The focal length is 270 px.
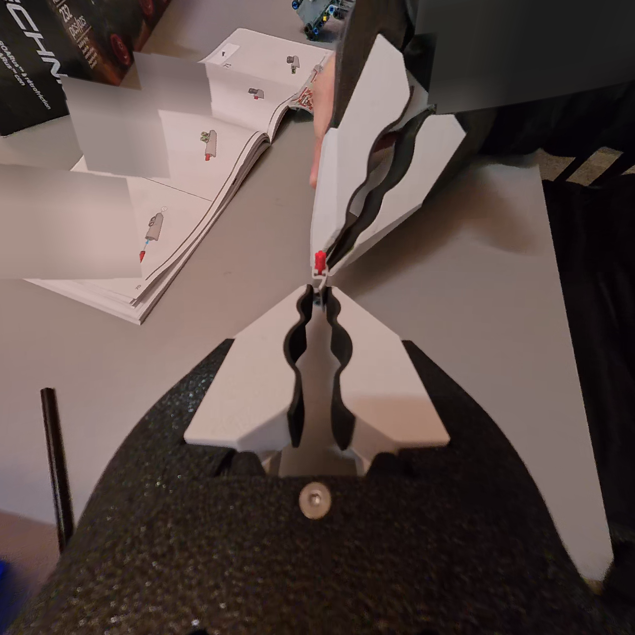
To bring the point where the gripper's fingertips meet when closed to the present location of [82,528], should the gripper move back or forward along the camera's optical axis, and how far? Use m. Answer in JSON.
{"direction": "back", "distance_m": 0.103}

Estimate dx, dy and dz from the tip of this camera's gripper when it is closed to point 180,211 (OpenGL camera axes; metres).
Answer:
(-0.106, 0.067, -0.053)

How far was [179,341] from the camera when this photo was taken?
0.165 meters

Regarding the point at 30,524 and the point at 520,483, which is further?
the point at 30,524

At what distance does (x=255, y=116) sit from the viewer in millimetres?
245

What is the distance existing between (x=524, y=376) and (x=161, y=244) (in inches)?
10.25

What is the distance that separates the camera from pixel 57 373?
15.3 cm

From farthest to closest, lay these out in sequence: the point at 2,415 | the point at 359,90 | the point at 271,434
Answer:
1. the point at 2,415
2. the point at 359,90
3. the point at 271,434

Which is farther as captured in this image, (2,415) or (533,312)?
(533,312)

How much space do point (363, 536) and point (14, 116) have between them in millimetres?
383

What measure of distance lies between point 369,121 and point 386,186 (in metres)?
0.030

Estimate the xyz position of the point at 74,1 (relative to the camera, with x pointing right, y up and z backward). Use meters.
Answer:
(-0.199, 0.259, -0.219)

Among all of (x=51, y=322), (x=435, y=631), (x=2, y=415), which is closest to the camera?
(x=435, y=631)

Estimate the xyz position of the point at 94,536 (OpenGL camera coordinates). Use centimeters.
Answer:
(-4.1, -4.0, -4.8)

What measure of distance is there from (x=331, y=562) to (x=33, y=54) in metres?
0.375

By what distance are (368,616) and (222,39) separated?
49.4cm

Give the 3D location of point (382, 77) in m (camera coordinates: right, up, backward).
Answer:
(0.029, 0.108, -0.119)

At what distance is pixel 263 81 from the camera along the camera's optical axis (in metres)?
0.286

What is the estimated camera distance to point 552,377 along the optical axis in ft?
0.555

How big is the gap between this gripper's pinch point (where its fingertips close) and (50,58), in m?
0.301

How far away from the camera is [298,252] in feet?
0.655

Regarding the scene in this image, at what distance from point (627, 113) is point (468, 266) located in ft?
0.637

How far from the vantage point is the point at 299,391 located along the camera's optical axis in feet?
0.255

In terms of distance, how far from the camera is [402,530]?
0.046 m

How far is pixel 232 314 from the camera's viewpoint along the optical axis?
176mm

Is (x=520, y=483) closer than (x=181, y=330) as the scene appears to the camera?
Yes

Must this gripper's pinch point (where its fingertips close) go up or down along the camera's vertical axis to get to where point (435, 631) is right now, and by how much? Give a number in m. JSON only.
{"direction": "down", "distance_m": 0.058}
